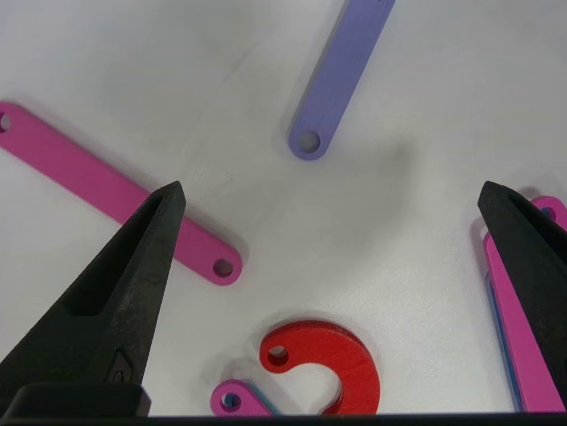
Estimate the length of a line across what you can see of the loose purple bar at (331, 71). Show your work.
Actual size ~ 2.1 cm
Edge pixels: (316, 65), (357, 83)
Size in the image = sqrt((357 - 316)**2 + (83 - 65)**2) = 45 px
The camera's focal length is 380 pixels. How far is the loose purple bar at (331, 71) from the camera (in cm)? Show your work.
Depth = focal length * actual size / size in the image = 380 * 2.1 / 45 = 17.7 cm
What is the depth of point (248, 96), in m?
0.171
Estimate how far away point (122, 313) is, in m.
0.077
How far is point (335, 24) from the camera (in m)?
0.169
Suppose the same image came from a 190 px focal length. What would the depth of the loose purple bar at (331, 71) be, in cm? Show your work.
Depth = focal length * actual size / size in the image = 190 * 2.1 / 45 = 8.9 cm
